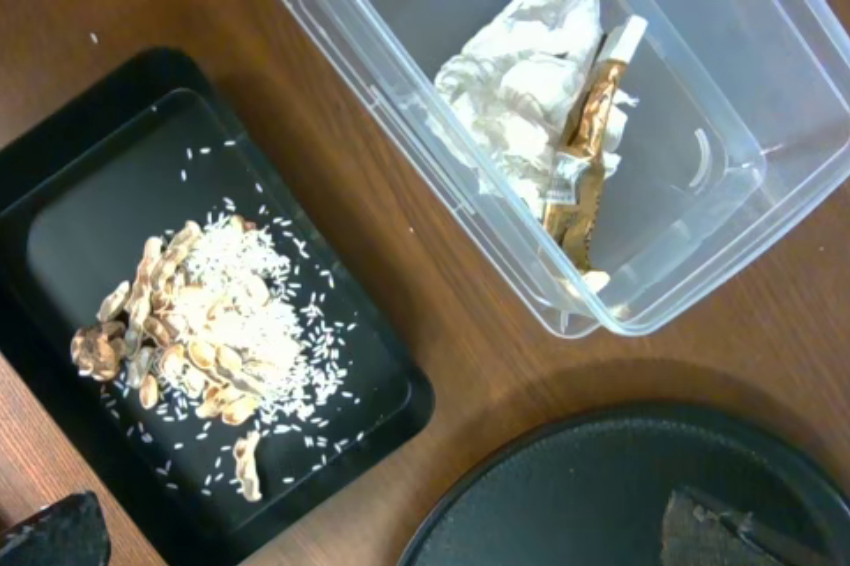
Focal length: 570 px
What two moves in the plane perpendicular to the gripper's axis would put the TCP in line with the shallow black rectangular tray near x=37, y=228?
Left 220 millimetres, down 35 millimetres
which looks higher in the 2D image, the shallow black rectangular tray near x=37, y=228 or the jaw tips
The shallow black rectangular tray near x=37, y=228
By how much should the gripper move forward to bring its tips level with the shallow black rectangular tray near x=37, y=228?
About 275 millimetres
